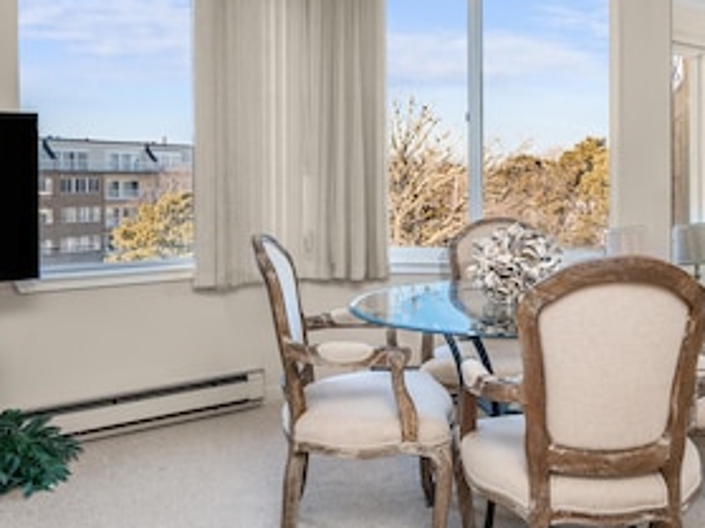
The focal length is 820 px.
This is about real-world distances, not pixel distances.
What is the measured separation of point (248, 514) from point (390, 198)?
6.76 ft

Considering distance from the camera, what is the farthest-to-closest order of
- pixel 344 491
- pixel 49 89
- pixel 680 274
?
pixel 49 89, pixel 344 491, pixel 680 274

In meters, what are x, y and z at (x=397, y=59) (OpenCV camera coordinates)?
(0.26, -1.17, 4.56)

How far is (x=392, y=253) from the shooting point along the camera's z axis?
4718mm

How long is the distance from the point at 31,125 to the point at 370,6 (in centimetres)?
187

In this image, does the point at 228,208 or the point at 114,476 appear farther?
the point at 228,208

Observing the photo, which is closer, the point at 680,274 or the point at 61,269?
the point at 680,274

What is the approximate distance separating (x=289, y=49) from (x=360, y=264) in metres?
1.23

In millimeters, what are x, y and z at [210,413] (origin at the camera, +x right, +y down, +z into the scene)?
(-699, 730, 4355)

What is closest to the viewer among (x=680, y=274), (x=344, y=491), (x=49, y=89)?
(x=680, y=274)

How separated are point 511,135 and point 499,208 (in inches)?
16.5

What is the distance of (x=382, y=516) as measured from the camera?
308 centimetres

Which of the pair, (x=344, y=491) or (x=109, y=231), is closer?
(x=344, y=491)

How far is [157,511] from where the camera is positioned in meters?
3.20

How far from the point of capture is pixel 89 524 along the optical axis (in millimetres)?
3115

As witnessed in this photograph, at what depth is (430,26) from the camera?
4.52 meters

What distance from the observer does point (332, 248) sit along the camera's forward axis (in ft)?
14.7

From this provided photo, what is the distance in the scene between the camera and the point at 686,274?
1.89 m

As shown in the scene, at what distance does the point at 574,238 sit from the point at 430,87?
1177 mm

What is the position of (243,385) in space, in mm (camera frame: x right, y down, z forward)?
(-545, 604, 4407)

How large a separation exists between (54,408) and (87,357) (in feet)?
0.82

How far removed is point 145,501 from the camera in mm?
3295

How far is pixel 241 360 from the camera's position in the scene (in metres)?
4.42
